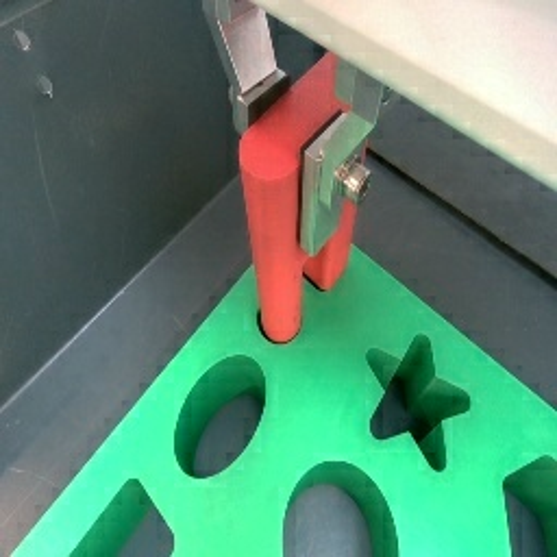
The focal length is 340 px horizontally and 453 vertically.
distance camera the star seen at x=418, y=403
A rough figure will do. Answer: 8 inches.
Please give distance of the spot at pixel x=140, y=31 from the spot at pixel x=281, y=357. A rough figure will do. Answer: 7 inches.
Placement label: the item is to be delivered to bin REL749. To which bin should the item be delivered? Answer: The item should be delivered to bin REL749.
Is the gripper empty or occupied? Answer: The gripper is occupied.
how far is the star seen at x=418, y=403 from the point seen at x=273, y=229 in real life
A rough figure will do. Answer: 6 inches.
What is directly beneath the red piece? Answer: A green board with cutouts
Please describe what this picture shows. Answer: A metal gripper holds a red piece with rounded legs over a green board that has several shaped cutouts, including an oval and a star, on a dark grey surface.
